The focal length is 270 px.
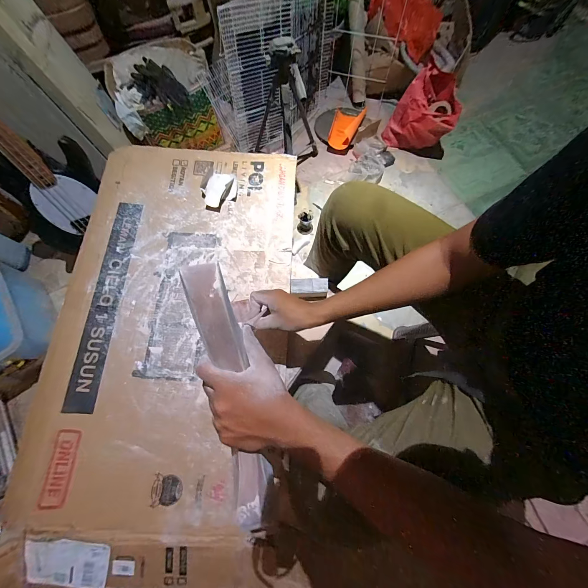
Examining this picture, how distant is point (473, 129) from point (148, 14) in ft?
5.04

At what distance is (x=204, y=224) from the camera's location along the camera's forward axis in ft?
2.31

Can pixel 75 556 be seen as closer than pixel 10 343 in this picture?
Yes

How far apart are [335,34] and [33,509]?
1.80 m

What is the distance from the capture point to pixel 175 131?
3.713 ft

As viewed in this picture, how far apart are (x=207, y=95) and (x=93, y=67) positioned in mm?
484

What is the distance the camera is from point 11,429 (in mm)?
918

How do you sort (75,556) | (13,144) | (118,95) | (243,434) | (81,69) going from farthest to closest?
(118,95), (81,69), (13,144), (75,556), (243,434)

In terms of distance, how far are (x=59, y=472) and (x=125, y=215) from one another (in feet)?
1.89

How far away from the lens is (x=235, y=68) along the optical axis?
95.5 centimetres

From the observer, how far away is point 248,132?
118.5 cm

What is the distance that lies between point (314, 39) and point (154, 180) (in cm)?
95.9

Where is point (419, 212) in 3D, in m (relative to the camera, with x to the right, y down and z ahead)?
(0.223, -0.144, 0.473)

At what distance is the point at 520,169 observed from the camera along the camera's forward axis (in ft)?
4.14

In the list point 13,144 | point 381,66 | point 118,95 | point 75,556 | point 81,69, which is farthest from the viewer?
point 381,66

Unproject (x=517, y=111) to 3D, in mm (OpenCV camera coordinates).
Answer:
(1150, -942, 1376)

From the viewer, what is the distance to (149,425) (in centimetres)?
55.7

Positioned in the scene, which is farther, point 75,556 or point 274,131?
point 274,131

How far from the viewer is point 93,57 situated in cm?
107.6

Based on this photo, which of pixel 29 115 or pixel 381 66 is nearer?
pixel 29 115

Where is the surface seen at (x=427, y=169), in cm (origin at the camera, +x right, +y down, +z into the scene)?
(63.6, -59.6, 127.6)

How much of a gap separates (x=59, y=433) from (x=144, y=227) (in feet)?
1.58

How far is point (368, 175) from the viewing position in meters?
1.19
